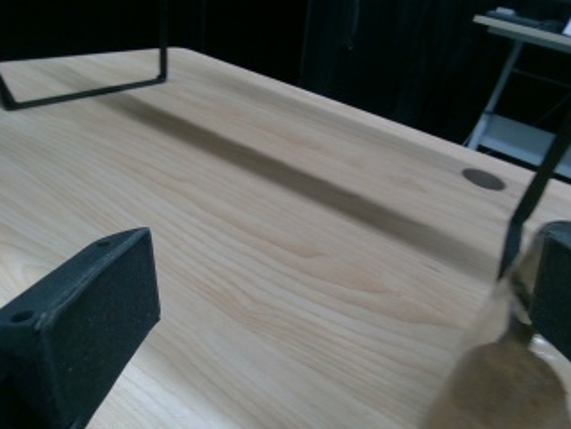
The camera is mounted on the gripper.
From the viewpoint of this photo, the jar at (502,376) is 12.6 cm away.
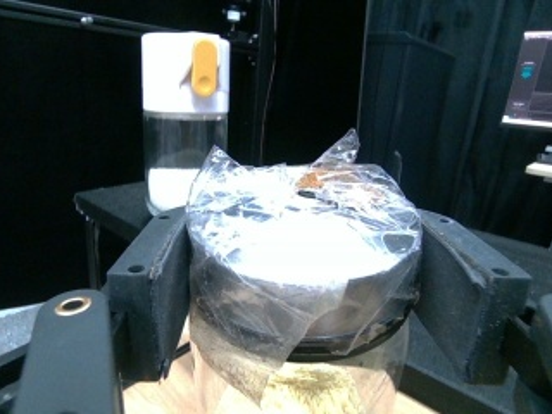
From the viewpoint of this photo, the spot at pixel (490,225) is 188.1 cm away.
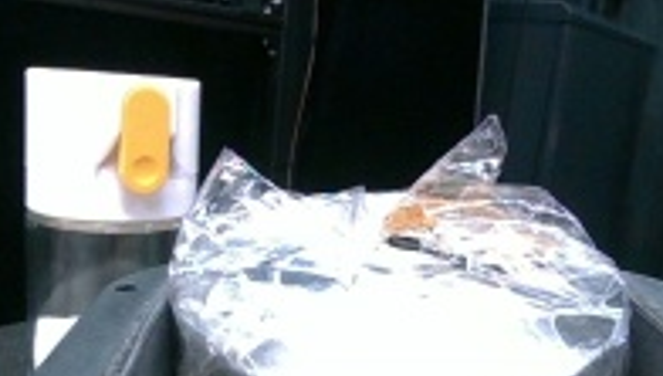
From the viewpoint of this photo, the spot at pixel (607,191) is 184.8 cm away.
